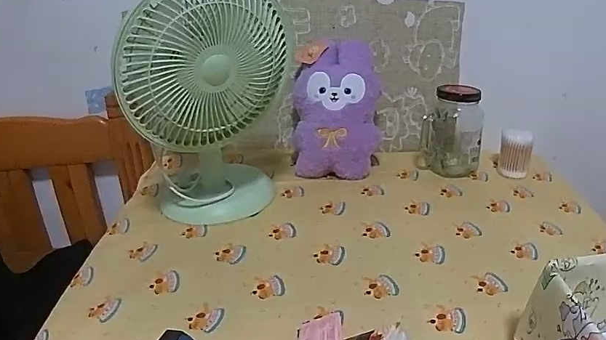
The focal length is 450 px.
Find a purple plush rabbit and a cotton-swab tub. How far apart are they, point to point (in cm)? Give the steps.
Purple plush rabbit: at (335, 112), depth: about 67.1 cm
Cotton-swab tub: at (516, 154), depth: about 71.3 cm
Offset across the image: about 30.1 cm
Depth offset = 71.3 - 67.1 = 4.2 cm
Distance = sqrt(offset across the image^2 + depth offset^2) = sqrt(30.1^2 + 4.2^2) = 30.4 cm
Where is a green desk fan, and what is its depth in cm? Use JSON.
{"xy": [201, 91], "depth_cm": 45.2}
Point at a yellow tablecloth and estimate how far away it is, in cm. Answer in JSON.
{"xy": [363, 254], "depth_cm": 51.9}
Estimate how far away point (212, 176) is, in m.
0.61
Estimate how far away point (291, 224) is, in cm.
57.5
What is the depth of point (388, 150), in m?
0.82
